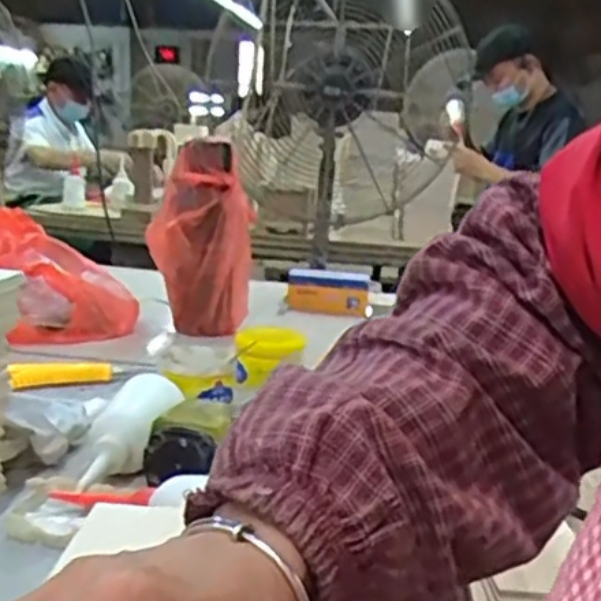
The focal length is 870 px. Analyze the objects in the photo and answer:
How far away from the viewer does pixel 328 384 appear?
1.060 ft

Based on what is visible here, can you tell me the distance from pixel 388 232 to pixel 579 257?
2.009 meters

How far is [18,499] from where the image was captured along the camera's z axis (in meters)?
0.619

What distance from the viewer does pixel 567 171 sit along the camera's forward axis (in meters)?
0.349

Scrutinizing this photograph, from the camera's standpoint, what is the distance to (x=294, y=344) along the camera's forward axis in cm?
95.8

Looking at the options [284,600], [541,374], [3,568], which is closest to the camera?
[284,600]

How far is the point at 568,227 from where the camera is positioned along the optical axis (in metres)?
0.340

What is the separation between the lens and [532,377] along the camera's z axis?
0.343 meters

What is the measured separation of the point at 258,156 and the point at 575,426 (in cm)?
226.9

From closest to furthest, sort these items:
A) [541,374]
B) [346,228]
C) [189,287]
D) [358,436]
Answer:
[358,436] < [541,374] < [189,287] < [346,228]

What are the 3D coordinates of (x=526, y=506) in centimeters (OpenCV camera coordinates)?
(9.2, 8.4, 35.7)

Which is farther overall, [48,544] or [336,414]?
[48,544]

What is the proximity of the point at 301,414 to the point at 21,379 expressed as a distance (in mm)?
653

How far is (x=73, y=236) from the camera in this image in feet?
7.693

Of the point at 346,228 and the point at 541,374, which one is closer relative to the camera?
the point at 541,374

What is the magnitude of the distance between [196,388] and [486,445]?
1.596ft

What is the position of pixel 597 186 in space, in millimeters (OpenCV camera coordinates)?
(109, -42, 331)

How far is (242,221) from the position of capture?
1166mm

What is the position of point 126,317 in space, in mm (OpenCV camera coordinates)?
(-231, 23, 1152)

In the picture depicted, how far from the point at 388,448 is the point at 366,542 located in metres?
0.034

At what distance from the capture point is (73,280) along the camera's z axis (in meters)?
1.114

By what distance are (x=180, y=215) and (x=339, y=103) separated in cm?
78.0

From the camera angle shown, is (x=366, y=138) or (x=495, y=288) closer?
(x=495, y=288)
